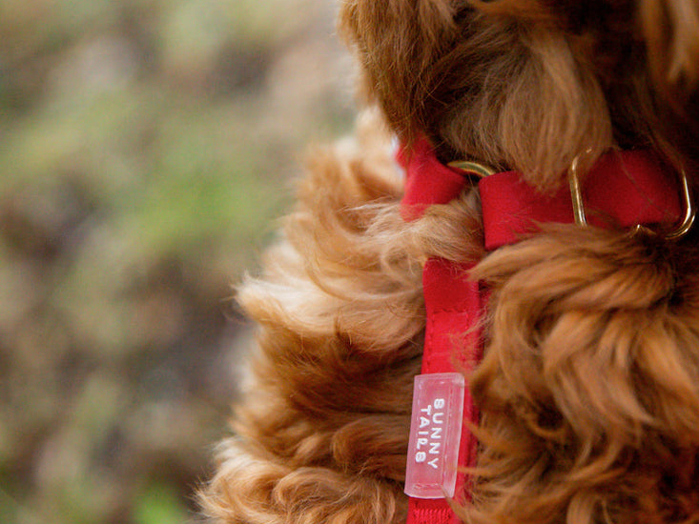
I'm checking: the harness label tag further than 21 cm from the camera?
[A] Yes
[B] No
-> [A] Yes
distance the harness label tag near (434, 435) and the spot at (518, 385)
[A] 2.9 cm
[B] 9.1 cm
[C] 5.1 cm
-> [A] 2.9 cm
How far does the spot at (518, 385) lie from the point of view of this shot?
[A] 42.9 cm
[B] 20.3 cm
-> [A] 42.9 cm
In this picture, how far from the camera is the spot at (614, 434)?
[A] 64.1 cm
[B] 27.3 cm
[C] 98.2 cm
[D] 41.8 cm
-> [D] 41.8 cm
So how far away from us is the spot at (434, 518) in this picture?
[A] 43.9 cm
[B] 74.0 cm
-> [A] 43.9 cm
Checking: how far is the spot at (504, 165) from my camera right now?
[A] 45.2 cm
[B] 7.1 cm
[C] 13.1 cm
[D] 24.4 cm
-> [A] 45.2 cm
